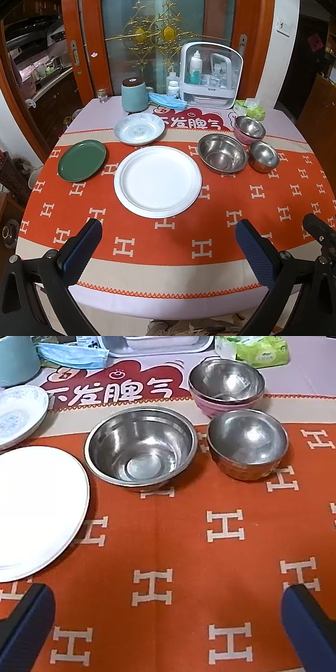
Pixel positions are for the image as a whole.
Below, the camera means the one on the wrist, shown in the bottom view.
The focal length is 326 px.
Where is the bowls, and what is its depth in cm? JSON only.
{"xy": [141, 447], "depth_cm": 48.3}
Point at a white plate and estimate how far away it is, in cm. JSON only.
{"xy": [18, 512], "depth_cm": 42.7}
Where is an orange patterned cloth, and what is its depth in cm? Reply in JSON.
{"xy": [273, 536], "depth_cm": 38.9}
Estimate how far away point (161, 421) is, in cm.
47.1
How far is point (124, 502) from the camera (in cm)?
43.3
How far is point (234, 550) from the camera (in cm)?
38.1
